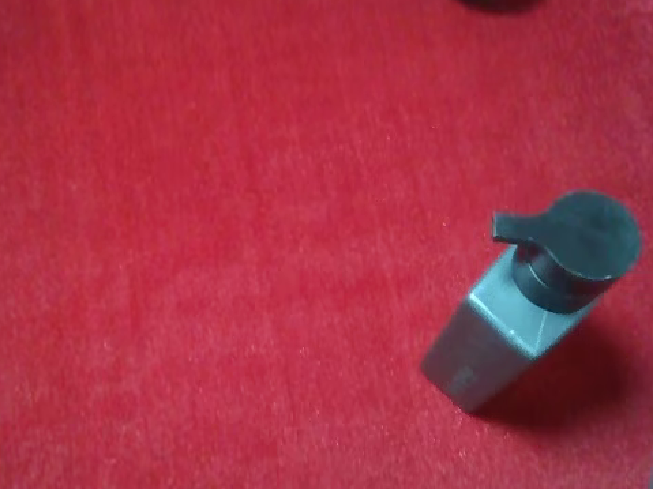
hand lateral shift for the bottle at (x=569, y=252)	9 cm right
